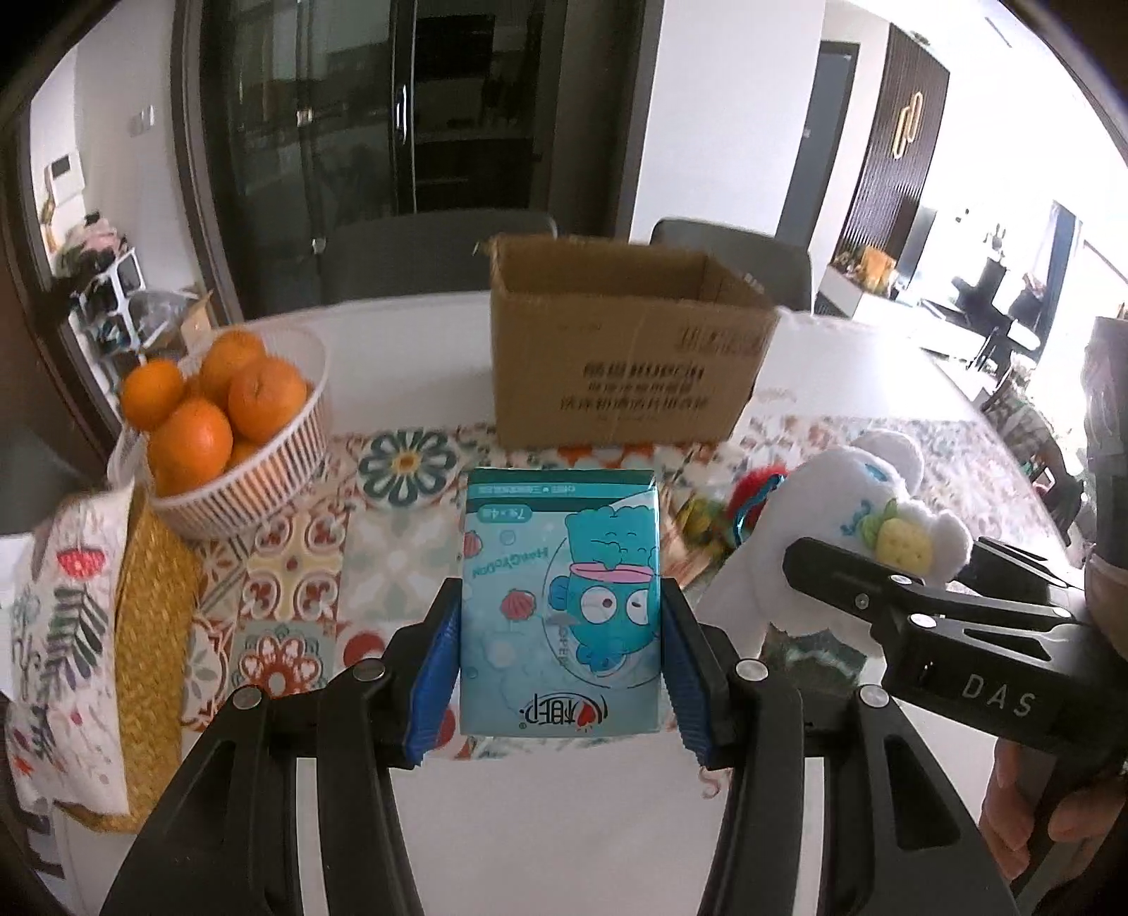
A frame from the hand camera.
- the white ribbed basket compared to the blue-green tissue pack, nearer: the blue-green tissue pack
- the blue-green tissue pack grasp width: 1.9 inches
